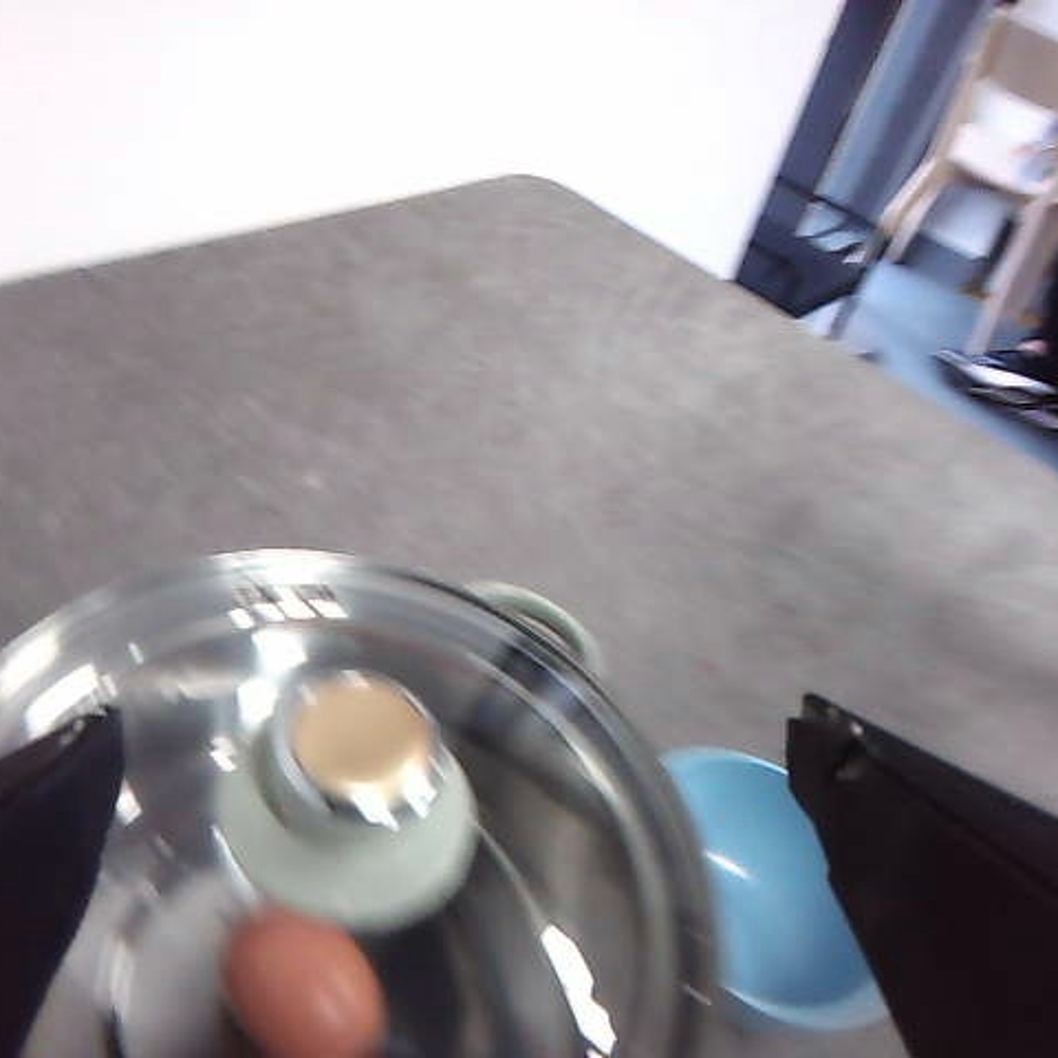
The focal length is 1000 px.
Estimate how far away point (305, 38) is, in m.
0.784
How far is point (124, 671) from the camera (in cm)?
34.7
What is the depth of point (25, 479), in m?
0.577
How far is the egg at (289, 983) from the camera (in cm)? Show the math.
True span ~ 5.0 cm
Opposite edges: (225, 983), (380, 983)
Span in the image = 380 - 225 = 155 px
Distance from the camera = focal length * true span / span in the image = 1000 * 5.0 / 155 = 32.3 cm
